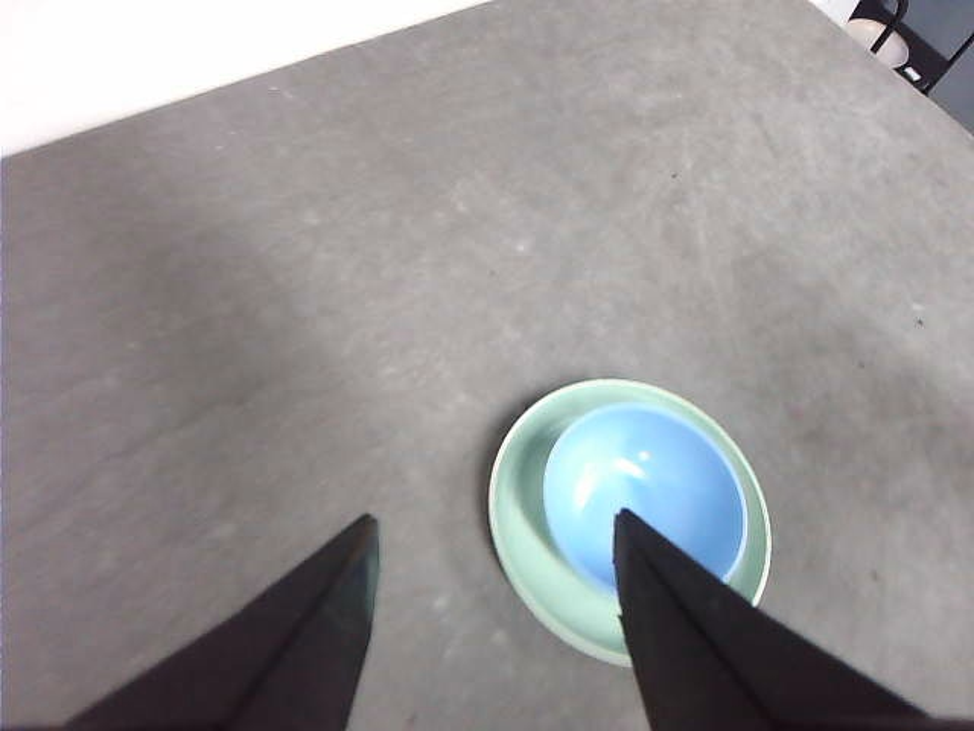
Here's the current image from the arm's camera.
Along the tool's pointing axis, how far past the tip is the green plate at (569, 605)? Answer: Approximately 0.270 m
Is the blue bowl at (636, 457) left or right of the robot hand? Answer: Right
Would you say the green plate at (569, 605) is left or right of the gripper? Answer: Right
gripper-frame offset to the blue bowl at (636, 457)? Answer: 0.101 m right / 0.169 m down / 0.347 m forward
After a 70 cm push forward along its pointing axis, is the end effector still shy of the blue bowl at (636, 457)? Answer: No
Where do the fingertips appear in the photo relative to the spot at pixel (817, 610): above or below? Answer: Above
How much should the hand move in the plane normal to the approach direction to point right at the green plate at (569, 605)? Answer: 0.046 m right / 0.238 m down
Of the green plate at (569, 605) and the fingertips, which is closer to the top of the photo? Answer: The fingertips
